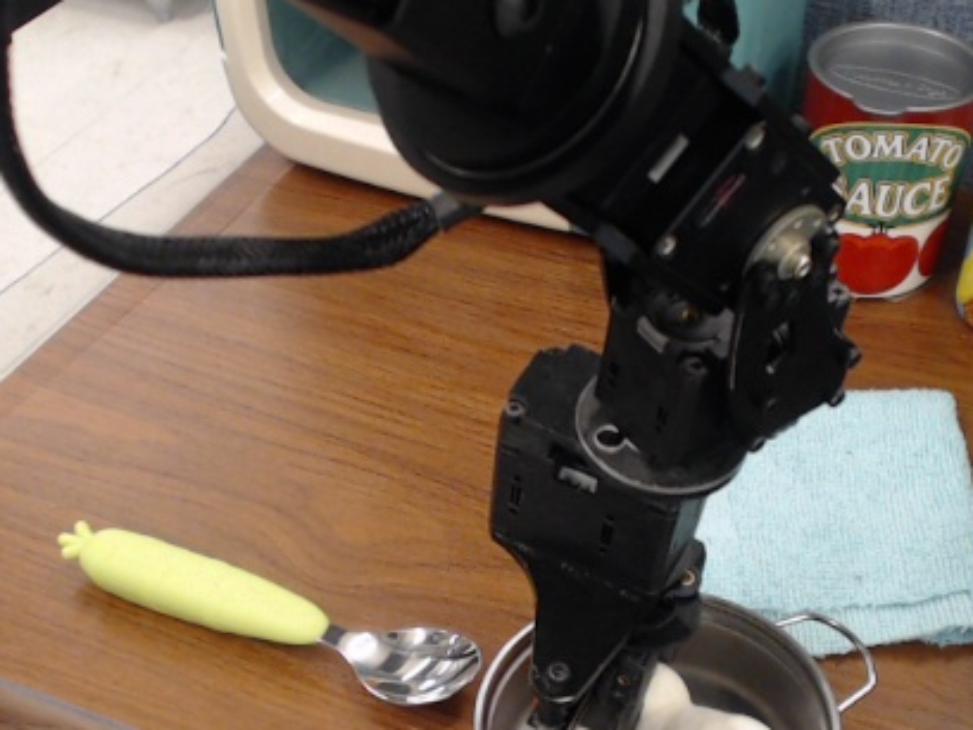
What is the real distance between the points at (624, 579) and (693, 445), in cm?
5.2
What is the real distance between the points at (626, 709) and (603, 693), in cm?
0.8
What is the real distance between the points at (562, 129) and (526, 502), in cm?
15.6
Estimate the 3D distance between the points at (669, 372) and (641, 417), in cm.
1.9
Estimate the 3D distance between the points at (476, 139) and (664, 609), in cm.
21.8
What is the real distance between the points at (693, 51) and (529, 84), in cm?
4.4
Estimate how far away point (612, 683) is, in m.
0.364
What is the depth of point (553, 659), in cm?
33.8
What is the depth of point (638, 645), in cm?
36.0
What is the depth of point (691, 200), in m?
0.238
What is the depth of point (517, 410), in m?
0.330
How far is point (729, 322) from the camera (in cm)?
29.8
